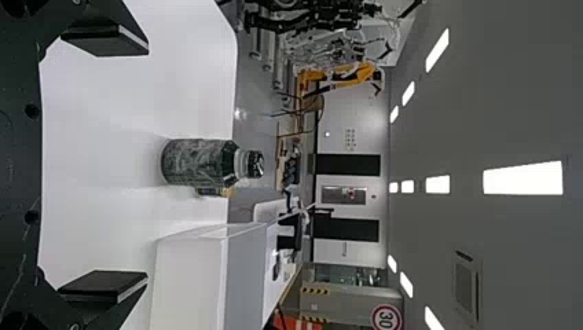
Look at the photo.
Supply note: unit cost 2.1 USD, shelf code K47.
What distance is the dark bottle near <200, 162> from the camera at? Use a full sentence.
The dark bottle near <200, 162> has a depth from the camera of 0.383m.
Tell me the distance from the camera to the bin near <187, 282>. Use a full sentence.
The camera sees the bin near <187, 282> at a depth of 0.385m.
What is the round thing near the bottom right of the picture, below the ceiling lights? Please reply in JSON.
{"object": "round sign with a red border and the number 30"}
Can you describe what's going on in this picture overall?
The view is turned on its side and shows a white tabletop with a few items on it, seen past the black jaws of a gripper. Beyond the table is a large indoor space with a grey floor, machinery and dark doorways. Bright rectangular lights are set into a grey ceiling.
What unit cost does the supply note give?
The note gives a unit cost of 2.1 USD.
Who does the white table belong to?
The photo doesn't show who owns the table, so I can't tell.
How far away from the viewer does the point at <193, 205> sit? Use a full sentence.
The point at <193, 205> has a depth from the camera of 0.490m.
